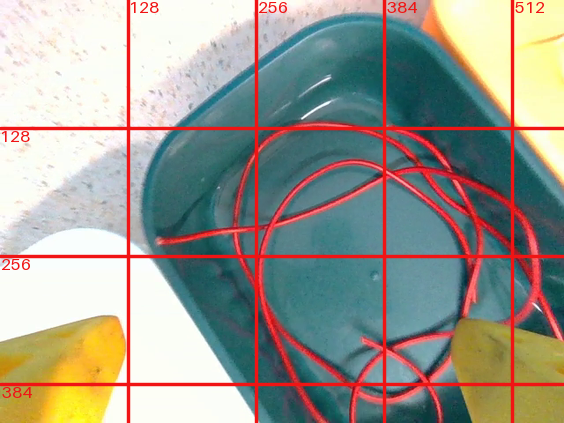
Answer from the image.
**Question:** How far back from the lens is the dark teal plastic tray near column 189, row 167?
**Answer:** 7.2 in.

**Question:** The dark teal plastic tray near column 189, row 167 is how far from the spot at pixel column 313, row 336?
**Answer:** 4.9 in.

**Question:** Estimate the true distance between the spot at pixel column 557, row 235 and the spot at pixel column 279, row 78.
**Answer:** 5.9 in.

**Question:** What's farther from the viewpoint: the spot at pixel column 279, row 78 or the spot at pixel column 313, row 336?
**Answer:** The spot at pixel column 313, row 336.

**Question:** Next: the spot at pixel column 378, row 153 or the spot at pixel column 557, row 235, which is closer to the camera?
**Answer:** The spot at pixel column 557, row 235.

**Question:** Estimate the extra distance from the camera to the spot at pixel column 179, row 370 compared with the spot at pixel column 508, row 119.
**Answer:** 3.0 in.

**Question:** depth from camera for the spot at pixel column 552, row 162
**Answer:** 5.5 in.

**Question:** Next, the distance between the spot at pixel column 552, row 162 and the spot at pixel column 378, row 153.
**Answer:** 3.6 in.

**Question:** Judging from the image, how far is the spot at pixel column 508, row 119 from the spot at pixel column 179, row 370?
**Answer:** 9.0 in.

